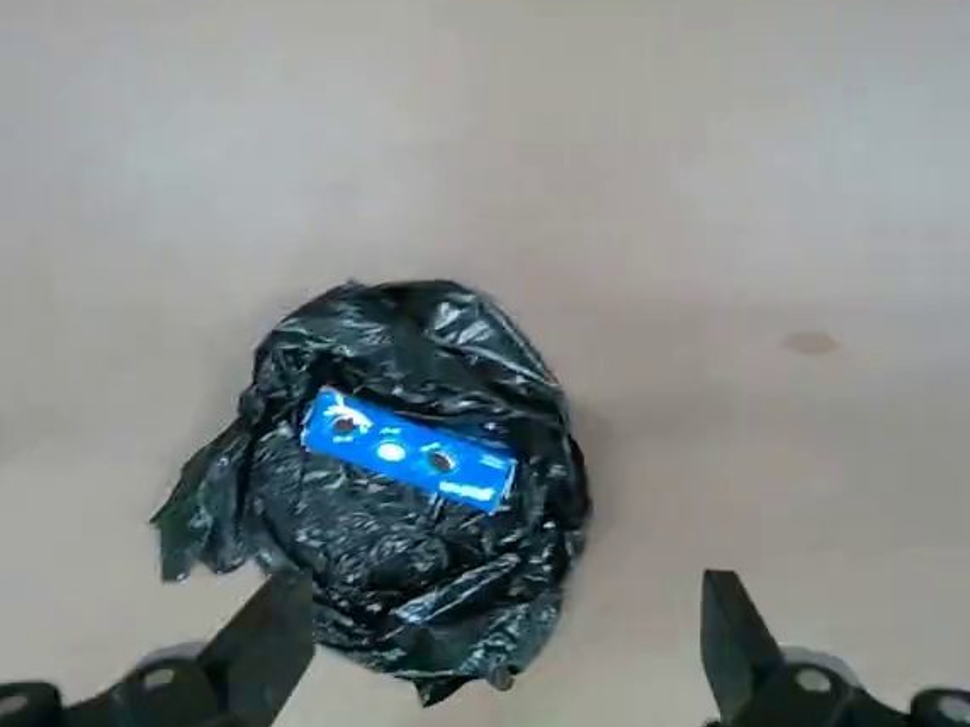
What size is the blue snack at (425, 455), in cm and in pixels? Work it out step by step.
Real size: about 18.2 cm
Endpoints: (306, 416), (510, 484)
Size in the image = sqrt((510 - 306)^2 + (484 - 416)^2) = 215 px
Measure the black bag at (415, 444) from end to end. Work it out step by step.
Real size: about 36.2 cm
Endpoints: (319, 644), (487, 298)
Size in the image = sqrt((487 - 319)^2 + (644 - 298)^2) = 385 px
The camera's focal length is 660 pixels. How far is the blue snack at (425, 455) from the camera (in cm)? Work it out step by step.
Distance from the camera = focal length * real size / size in the image = 660 * 18.2 / 215 = 55.9 cm
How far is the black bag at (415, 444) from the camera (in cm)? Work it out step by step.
Distance from the camera = focal length * real size / size in the image = 660 * 36.2 / 385 = 62.1 cm
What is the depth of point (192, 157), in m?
0.556
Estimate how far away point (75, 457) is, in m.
0.599
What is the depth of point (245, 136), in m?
0.557
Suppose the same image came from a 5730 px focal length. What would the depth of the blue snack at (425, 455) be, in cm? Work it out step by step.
Distance from the camera = focal length * real size / size in the image = 5730 * 18.2 / 215 = 485.1 cm
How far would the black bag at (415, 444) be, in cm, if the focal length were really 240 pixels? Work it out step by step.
Distance from the camera = focal length * real size / size in the image = 240 * 36.2 / 385 = 22.6 cm
